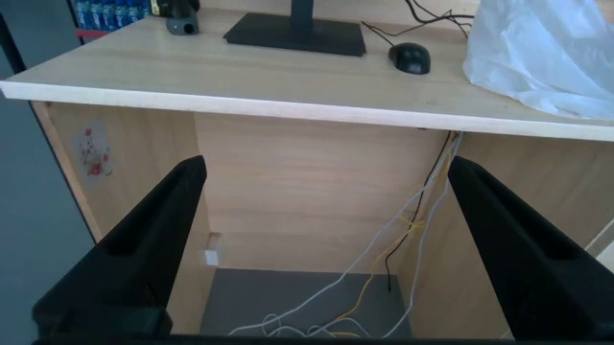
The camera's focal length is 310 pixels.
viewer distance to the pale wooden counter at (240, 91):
345 mm
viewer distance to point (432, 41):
580 mm
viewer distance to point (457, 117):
342 mm
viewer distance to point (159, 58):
401 mm
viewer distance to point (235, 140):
845 mm
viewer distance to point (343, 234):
1073 mm
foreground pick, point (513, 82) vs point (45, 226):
point (513, 82)
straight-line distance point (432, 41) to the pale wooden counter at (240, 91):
423 mm
